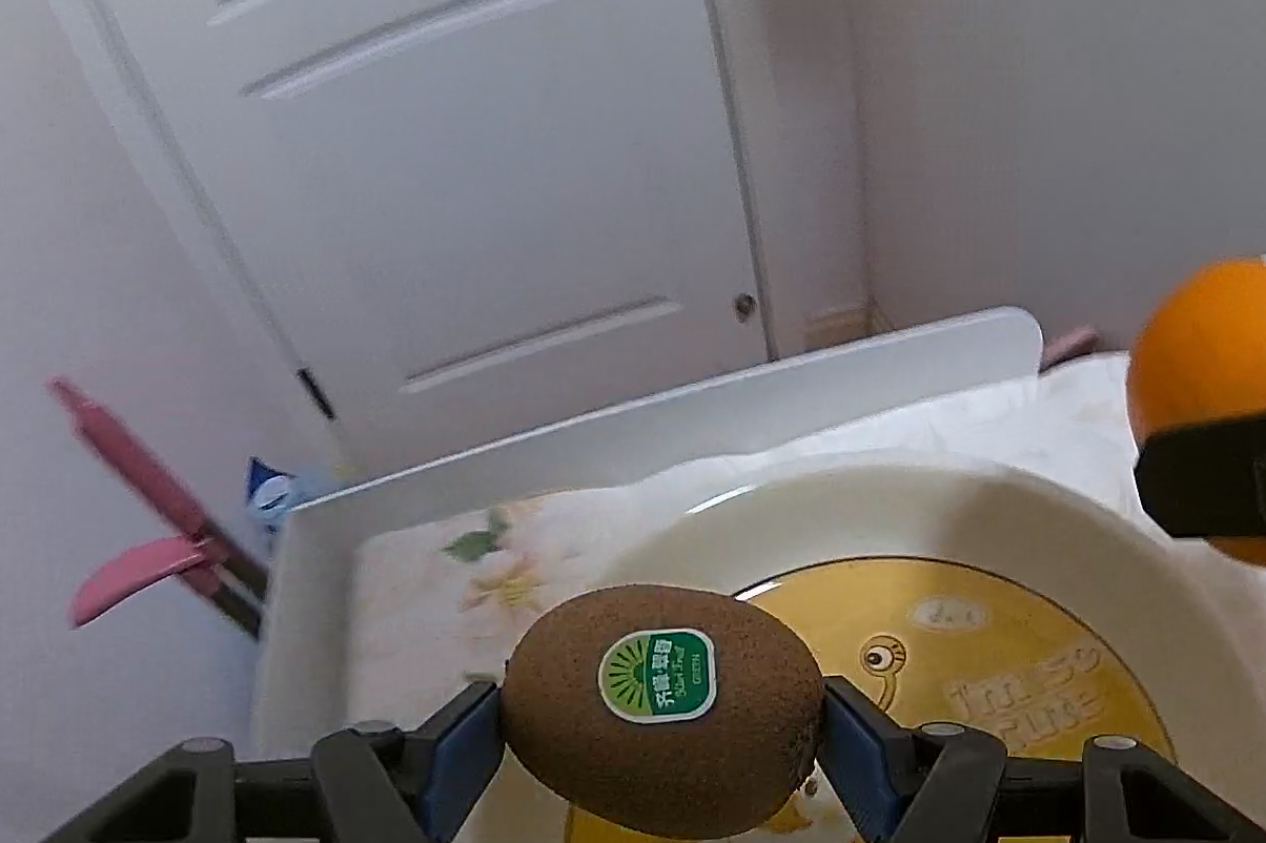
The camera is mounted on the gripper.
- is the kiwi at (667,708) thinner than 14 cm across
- yes
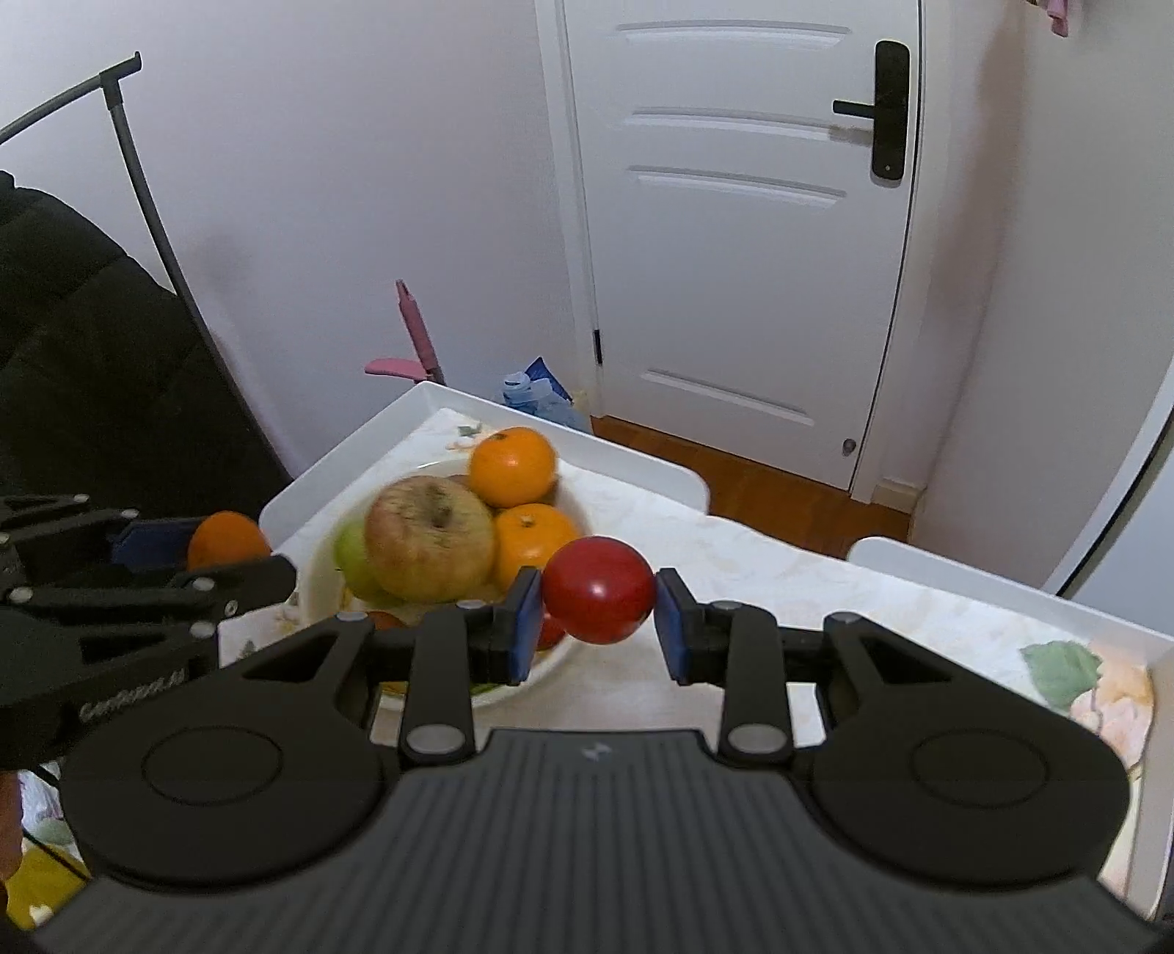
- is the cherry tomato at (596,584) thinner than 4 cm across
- yes
